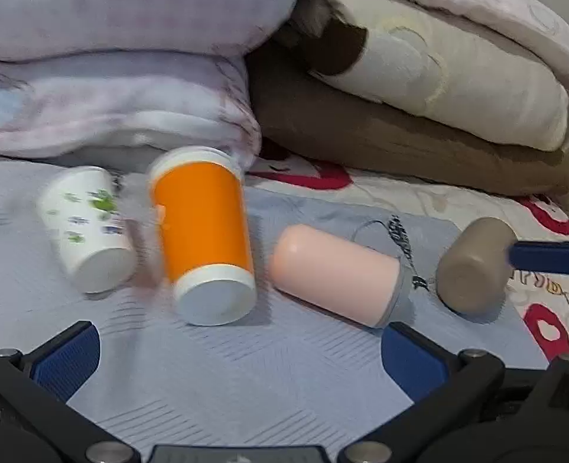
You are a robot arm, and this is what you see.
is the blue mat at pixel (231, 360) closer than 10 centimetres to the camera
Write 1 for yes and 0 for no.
0

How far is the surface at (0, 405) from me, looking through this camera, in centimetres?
7.0 centimetres

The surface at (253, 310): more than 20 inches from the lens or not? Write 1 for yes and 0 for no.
0

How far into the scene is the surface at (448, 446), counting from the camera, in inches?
2.4 inches

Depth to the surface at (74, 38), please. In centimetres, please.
35.0 centimetres

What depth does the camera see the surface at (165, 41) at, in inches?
15.2 inches

